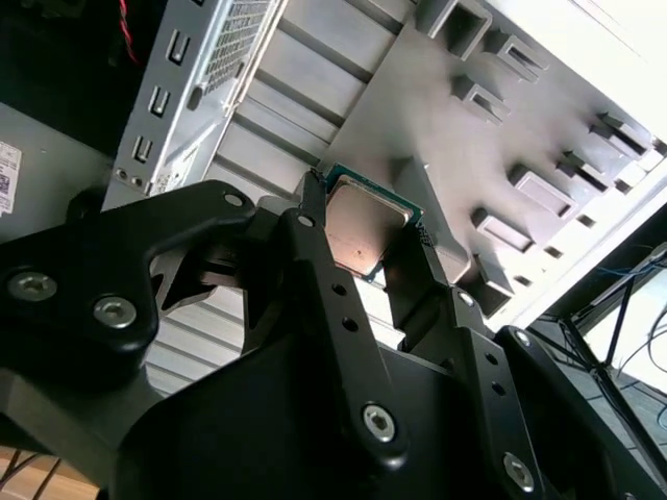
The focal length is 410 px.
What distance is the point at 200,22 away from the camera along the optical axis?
0.468ft

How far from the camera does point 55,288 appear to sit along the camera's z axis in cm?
6.4

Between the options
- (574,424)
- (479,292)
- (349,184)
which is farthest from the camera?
(479,292)

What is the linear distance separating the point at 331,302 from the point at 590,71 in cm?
32.5

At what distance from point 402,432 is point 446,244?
17.3cm

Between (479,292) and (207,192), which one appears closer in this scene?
(207,192)

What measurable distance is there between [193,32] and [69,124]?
0.09 m

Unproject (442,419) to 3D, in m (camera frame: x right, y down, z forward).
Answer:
(0.021, 0.033, 0.078)

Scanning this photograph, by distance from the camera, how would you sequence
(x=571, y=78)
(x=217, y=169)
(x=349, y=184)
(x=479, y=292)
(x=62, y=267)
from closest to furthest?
(x=62, y=267) → (x=349, y=184) → (x=571, y=78) → (x=217, y=169) → (x=479, y=292)

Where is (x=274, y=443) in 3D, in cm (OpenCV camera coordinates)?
(-0.9, 2.9, 6.0)

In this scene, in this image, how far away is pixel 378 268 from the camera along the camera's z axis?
0.16 m

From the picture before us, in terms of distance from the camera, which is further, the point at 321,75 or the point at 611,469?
the point at 321,75

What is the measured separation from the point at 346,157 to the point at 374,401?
0.959 feet

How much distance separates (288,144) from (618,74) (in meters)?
0.26

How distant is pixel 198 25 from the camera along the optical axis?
143 millimetres

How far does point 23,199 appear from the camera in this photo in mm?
198

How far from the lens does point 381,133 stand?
329mm

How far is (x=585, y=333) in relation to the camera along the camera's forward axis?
135.4cm

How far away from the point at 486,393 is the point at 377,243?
80 mm

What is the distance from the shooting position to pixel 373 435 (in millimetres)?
61

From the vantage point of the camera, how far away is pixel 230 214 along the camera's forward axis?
0.337 feet

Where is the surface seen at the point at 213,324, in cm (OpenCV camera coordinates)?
(-13.0, 8.4, 44.9)

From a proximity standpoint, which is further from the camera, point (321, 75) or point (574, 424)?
point (321, 75)
